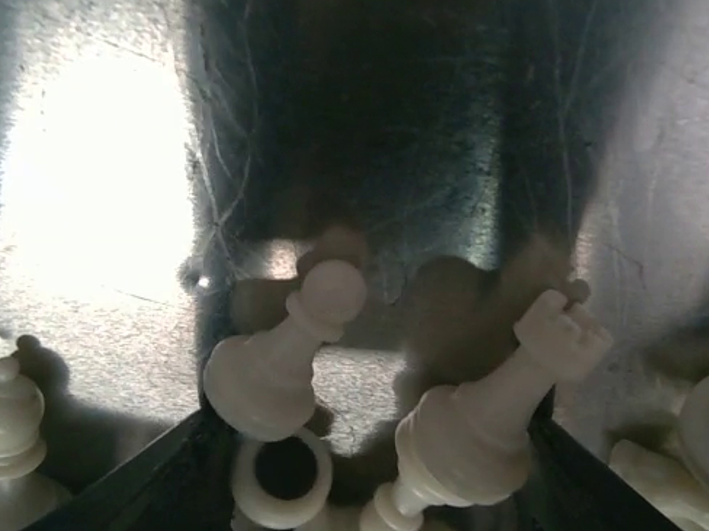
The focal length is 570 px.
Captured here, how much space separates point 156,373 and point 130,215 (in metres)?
0.030

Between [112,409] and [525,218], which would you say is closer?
[525,218]

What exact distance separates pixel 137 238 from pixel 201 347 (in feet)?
0.067

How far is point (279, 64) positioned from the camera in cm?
6.1

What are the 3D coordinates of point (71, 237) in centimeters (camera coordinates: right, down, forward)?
(-3.8, -0.4, 7.6)

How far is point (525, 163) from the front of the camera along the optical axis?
6.6cm

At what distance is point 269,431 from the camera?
8.2 cm

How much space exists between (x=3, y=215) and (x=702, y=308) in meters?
0.094

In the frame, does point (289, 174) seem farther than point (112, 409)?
No

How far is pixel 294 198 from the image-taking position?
70 mm

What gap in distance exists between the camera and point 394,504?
94mm

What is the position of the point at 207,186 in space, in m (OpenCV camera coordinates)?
(-0.018, -0.010, 0.070)

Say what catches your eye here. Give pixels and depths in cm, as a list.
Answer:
- white rook [487, 427]: 7.8 cm
- white pawn [278, 360]: 8.0 cm

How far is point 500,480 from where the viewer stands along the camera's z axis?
78mm

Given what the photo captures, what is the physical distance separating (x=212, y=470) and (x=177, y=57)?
0.187ft

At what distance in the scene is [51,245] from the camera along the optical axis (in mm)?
77

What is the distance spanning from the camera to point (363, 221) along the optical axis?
0.236ft
